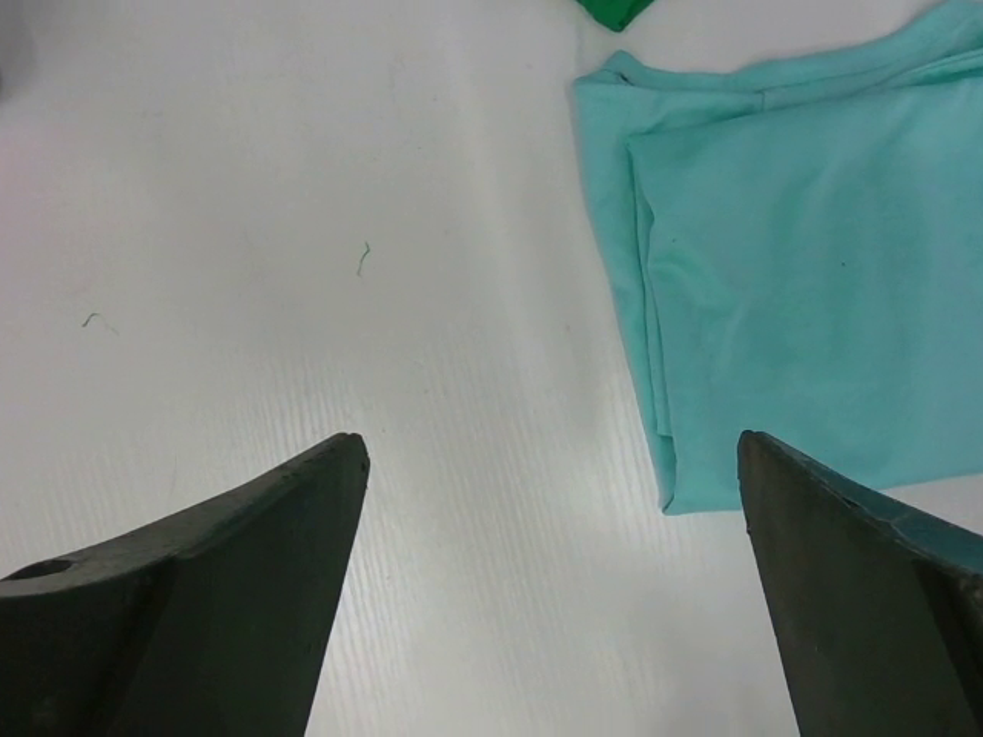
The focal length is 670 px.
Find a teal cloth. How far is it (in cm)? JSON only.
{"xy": [853, 241], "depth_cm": 31.7}
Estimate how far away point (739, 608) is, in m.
0.338
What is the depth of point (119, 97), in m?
0.316
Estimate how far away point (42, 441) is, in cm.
32.0
